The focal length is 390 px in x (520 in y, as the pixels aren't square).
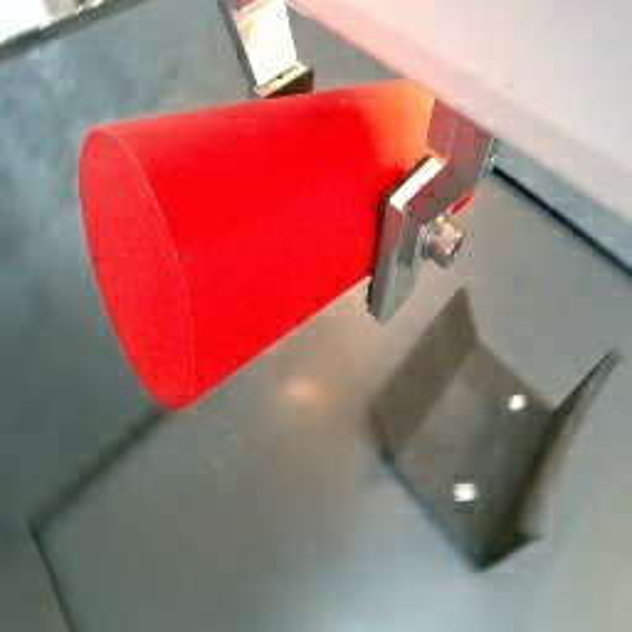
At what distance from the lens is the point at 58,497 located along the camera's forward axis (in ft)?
0.859

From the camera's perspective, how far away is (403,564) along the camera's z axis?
0.847 feet

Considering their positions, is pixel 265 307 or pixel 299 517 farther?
pixel 299 517

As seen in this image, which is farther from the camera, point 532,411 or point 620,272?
point 620,272

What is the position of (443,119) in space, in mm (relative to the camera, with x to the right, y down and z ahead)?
(38, -43, 110)

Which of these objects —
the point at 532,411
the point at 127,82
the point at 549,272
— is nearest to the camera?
the point at 127,82

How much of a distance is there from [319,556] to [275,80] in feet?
0.719

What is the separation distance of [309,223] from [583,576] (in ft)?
0.931

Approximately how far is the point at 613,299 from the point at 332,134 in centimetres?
38.1

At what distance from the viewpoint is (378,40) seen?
76mm

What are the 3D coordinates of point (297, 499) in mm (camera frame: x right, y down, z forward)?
(-8, 97, 274)

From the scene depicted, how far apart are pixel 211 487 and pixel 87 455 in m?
0.088

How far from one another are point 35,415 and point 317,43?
331mm

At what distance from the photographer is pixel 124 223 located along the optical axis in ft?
0.317

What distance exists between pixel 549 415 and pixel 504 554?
0.117 meters

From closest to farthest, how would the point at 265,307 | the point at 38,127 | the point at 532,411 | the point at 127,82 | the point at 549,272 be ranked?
the point at 265,307 < the point at 38,127 < the point at 127,82 < the point at 532,411 < the point at 549,272

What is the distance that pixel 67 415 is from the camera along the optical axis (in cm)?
26.2

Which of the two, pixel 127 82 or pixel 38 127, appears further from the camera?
pixel 127 82

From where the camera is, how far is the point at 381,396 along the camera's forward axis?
0.888 feet

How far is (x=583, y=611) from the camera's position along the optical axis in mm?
250

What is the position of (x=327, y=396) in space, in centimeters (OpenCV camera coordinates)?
(1.5, 4.7, 31.2)

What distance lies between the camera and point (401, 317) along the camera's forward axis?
1.143 feet

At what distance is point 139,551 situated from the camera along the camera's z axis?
255 millimetres
